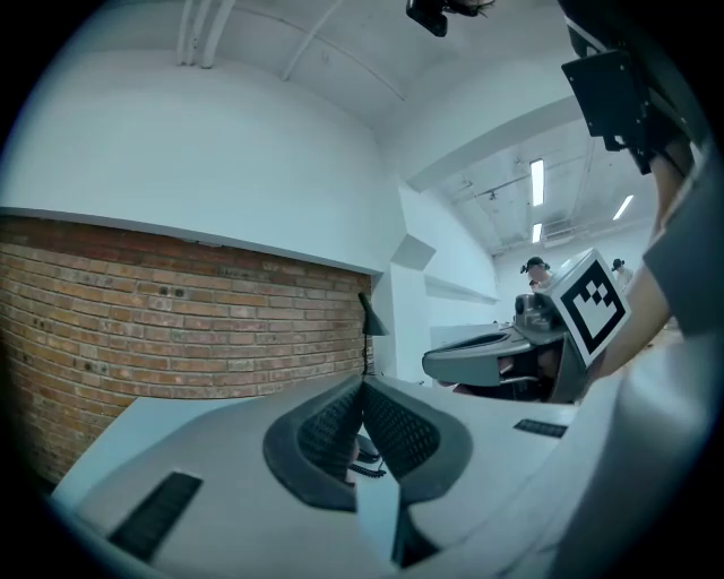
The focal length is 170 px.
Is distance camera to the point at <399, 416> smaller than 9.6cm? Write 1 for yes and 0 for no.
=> 1
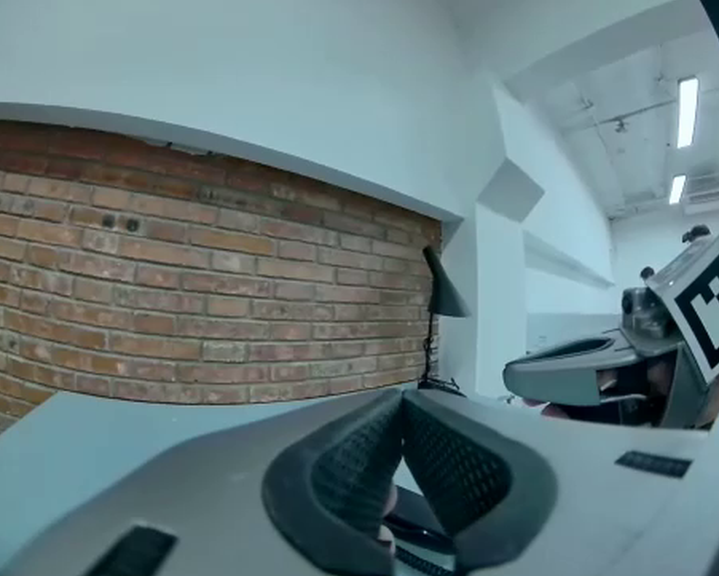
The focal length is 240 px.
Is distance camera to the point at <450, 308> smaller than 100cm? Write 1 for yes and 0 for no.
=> 1
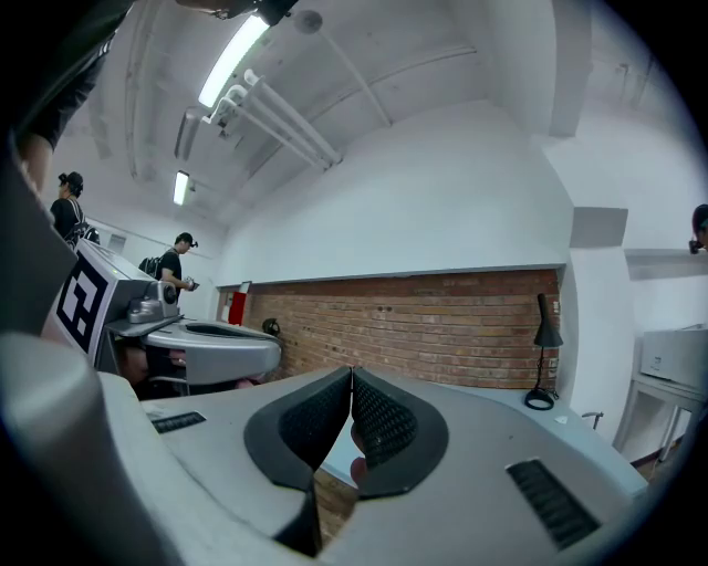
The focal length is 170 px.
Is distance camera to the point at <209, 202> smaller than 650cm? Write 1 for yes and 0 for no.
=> 1
